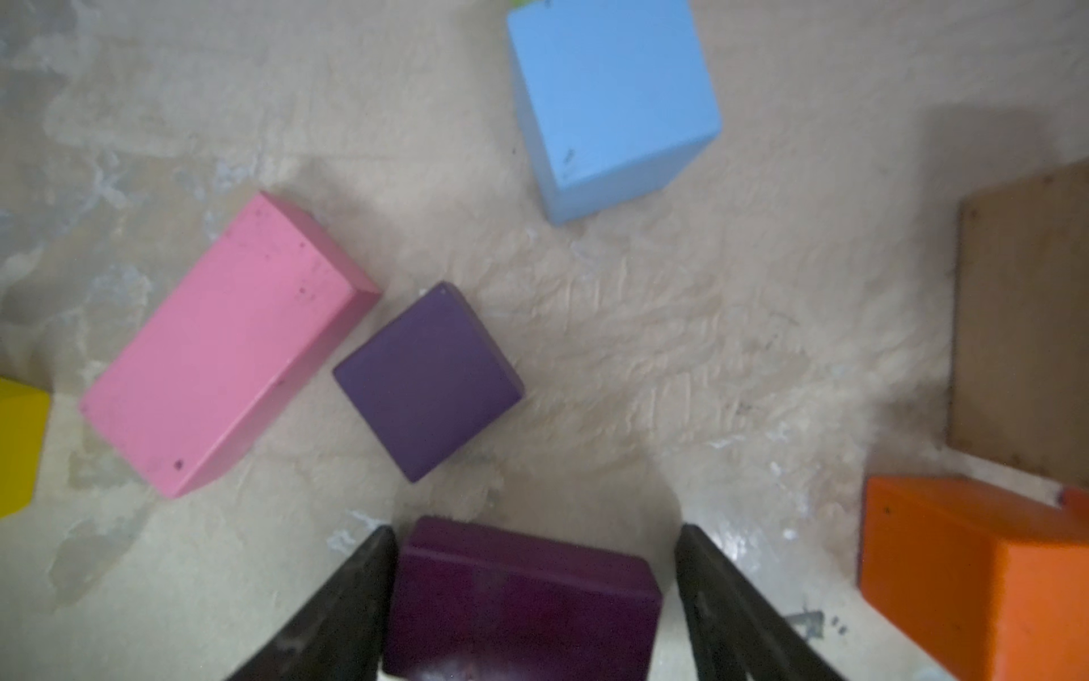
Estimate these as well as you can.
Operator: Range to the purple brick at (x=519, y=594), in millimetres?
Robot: 83 millimetres or so.
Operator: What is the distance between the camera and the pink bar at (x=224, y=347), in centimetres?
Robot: It's 8.3 centimetres away.
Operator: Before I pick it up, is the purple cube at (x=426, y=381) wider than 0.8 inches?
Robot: Yes
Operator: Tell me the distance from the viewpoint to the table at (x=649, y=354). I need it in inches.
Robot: Its depth is about 3.9 inches.
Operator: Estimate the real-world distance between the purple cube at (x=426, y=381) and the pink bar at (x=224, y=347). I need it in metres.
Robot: 0.044 metres or so.
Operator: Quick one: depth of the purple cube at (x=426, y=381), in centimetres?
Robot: I'd say 8.4 centimetres.
